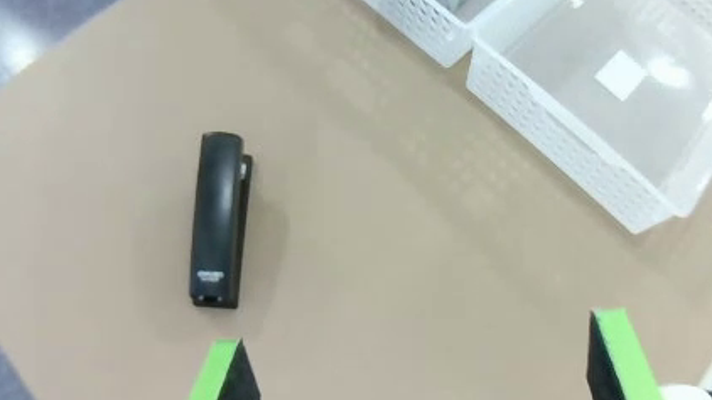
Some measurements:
Q: Left or right: which way does the black stapler travel to reach the basket at column 628, row 68 in this shot?
A: right
Q: Quick check: is the black stapler less than 8 cm wide? Write 1 for yes and 0 for no.
A: 1
Q: Answer down or up: on screen, which way is the basket at column 628, row 68 from the black stapler?
A: up
